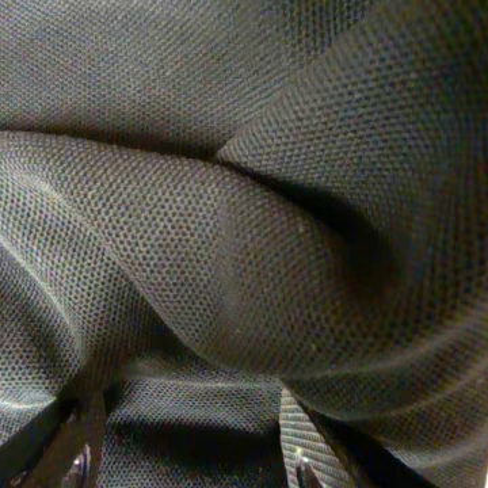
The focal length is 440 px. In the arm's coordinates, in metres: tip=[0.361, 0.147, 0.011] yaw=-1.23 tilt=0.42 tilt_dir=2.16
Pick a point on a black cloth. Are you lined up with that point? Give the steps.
Black cloth: at (193, 204)
Where the gripper would land: (190, 403)
Error right in the picture ≈ -0.002 m
Error up in the picture ≈ 0.045 m
Picture right, in the arm's axes = (cos(yaw), sin(yaw)) = (cos(-1.23), sin(-1.23)) = (0.334, -0.942)
Picture up, in the arm's axes = (-sin(yaw), cos(yaw)) = (0.942, 0.334)
Move = error right * picture right + error up * picture up = -0.002 * (0.334, -0.942) + 0.045 * (0.942, 0.334) = (0.042, 0.017) m
New position = tip + move = (0.361, 0.147) + (0.042, 0.017) = (0.403, 0.164) m
Length of the move = sqrt(0.042^2 + 0.017^2) = 0.045 m
Lined up (within 0.02 m)? 0.045 >= 0.02, so no
